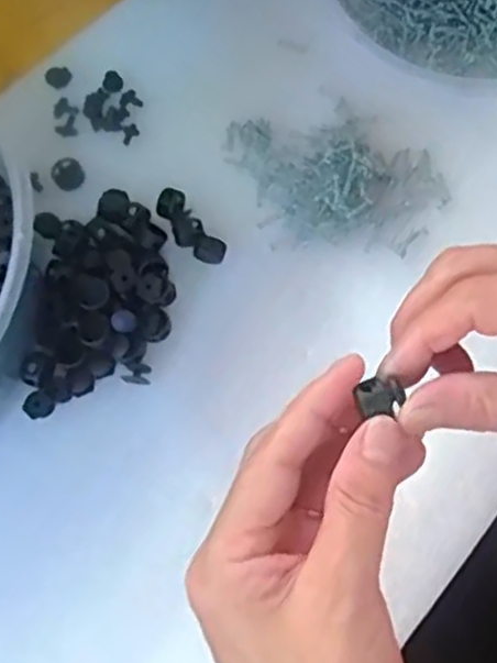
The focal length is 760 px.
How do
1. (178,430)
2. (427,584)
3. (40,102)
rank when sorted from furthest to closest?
(40,102), (178,430), (427,584)

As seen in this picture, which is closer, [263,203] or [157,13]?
[263,203]

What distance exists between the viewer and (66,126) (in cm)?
48.0

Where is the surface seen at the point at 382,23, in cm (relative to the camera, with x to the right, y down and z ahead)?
(8.6, -20.1, 46.8)

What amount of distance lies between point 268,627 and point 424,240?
24.8 cm

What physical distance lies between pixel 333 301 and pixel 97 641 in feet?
0.663

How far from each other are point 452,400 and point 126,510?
0.668 feet

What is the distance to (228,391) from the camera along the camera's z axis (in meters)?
0.418

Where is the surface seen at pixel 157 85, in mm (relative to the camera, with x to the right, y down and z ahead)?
(-59, -160, 484)

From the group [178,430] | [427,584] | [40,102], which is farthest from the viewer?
[40,102]

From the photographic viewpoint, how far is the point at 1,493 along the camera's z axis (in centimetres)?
40.9

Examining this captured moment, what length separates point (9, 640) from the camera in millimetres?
389

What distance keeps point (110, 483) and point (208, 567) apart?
0.156 metres

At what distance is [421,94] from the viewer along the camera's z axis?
44.8cm

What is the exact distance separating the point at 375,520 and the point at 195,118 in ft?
0.994

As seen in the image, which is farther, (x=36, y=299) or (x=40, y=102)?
(x=40, y=102)

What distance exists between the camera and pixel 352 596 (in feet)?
0.808

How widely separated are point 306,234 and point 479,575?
0.211m

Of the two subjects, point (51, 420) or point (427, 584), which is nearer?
point (427, 584)

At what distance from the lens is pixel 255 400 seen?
415 mm

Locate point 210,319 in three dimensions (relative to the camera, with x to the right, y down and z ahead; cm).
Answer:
(-2.0, -0.8, 43.0)

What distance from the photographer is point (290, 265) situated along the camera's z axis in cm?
43.3

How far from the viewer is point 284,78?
478 mm
